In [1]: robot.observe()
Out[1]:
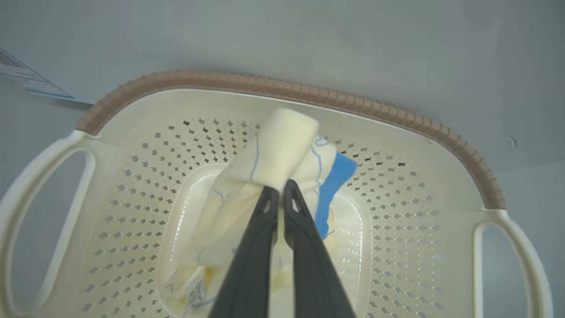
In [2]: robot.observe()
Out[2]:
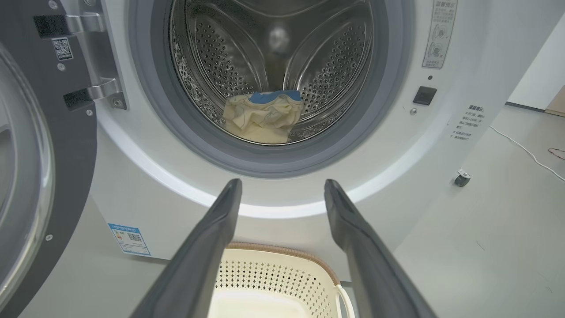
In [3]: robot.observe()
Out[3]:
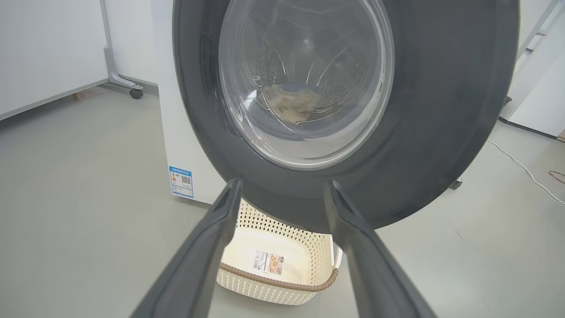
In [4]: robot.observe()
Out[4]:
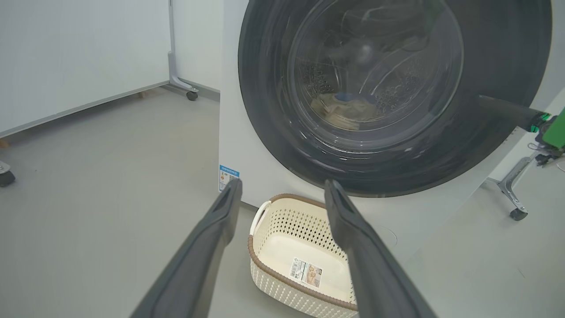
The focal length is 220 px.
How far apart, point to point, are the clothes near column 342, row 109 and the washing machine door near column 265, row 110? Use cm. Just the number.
16.7
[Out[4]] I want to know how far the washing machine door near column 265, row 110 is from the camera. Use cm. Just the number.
45.6
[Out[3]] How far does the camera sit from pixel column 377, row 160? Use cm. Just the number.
27.1
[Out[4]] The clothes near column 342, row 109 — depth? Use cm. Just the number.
46.5
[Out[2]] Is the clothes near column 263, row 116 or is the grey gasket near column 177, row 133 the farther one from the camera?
clothes
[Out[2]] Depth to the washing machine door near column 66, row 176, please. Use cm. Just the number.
23.2
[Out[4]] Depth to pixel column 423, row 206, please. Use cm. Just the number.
48.3
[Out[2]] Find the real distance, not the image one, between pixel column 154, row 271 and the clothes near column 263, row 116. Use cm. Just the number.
44.3
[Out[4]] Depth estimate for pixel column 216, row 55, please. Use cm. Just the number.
119.8
